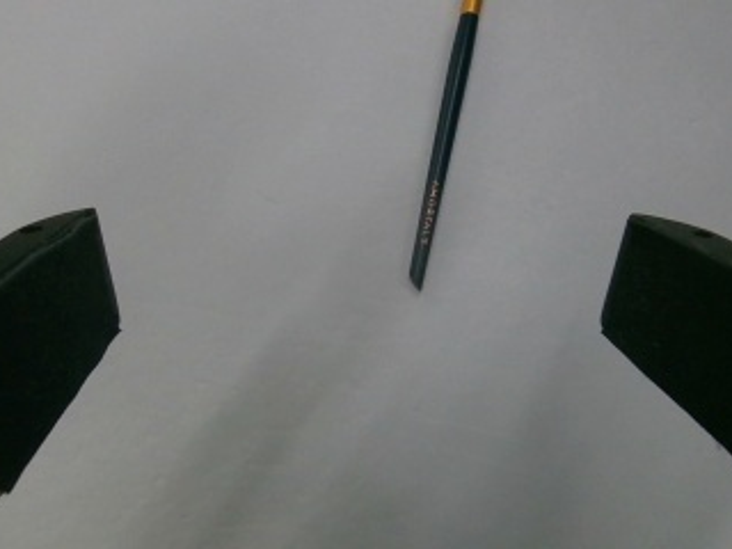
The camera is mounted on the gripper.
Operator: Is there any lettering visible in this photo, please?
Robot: Yes, there is
Operator: Is the brush handle at pixel column 442, row 161 at less than 40 centimetres from the camera? Return a boolean.
Robot: True
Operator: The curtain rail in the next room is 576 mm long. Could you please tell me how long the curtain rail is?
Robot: 576 mm
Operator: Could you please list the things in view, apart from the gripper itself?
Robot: A slim dark stick with a gold-coloured end, and a plain grey surface
Operator: Depth estimate for the surface at column 303, row 248, please. Measure in centimetres.
Robot: 17.5
Operator: Can you measure the surface at column 568, row 369 to the brush handle at pixel column 442, row 161? Measure in centimetres.
Robot: 8.4
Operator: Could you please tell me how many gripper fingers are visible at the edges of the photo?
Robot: Two
